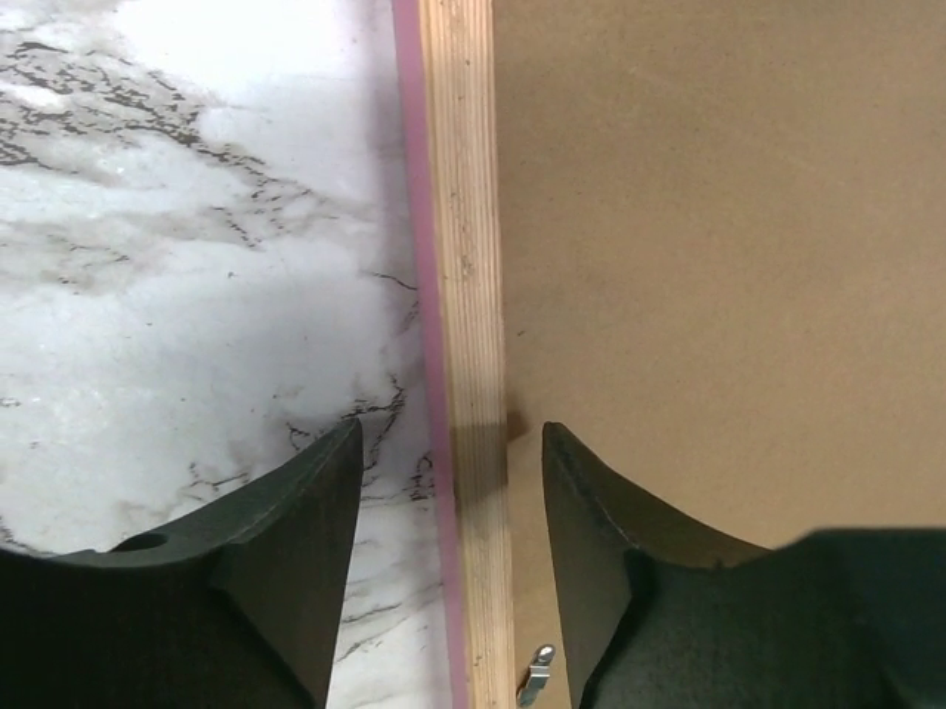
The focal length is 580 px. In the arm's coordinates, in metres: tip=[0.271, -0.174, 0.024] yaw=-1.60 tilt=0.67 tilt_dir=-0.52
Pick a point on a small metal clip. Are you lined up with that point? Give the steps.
Small metal clip: pixel (537, 678)
Spot straight below the gripper: (451, 434)
Error right in the image ≈ 0.031 m
Error up in the image ≈ -0.096 m
Image right, in the arm's axes = (cos(yaw), sin(yaw)) = (cos(-1.60), sin(-1.60)) = (-0.029, -1.000)
Image up, in the arm's axes = (-sin(yaw), cos(yaw)) = (1.000, -0.029)
Move = error right × image right + error up × image up = 0.031 × (-0.029, -1.000) + (-0.096) × (1.000, -0.029) = (-0.097, -0.028) m
Goal = tip + move = (0.271, -0.174) + (-0.097, -0.028) = (0.174, -0.202) m
Length of the move = √((-0.097)² + (-0.028)²) = 0.101 m
Lined up (within 0.02 m)? 0.101 ≥ 0.02, so no
